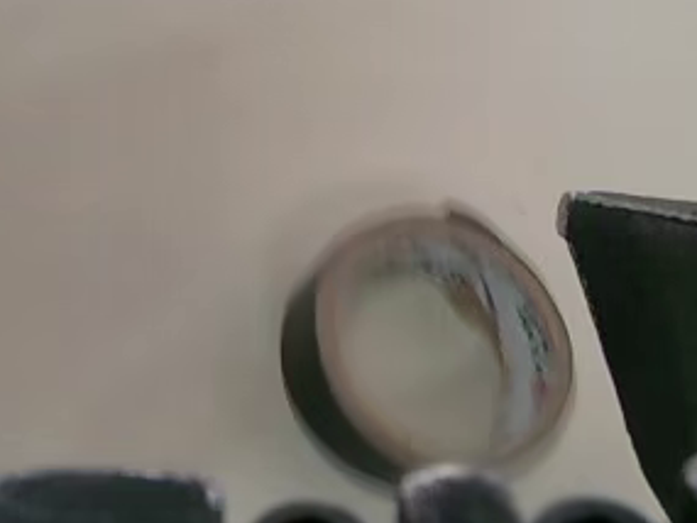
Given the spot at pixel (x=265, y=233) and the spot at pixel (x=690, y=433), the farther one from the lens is the spot at pixel (x=265, y=233).
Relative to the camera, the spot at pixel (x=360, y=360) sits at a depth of 0.191 meters.
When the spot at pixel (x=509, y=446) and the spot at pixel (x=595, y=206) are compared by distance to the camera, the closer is the spot at pixel (x=595, y=206).
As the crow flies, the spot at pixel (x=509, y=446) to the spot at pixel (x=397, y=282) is 0.038 meters.
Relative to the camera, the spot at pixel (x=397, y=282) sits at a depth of 0.200 meters.
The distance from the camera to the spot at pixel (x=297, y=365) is 0.181 meters.
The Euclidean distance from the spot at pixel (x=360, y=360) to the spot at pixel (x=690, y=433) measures 0.107 meters.
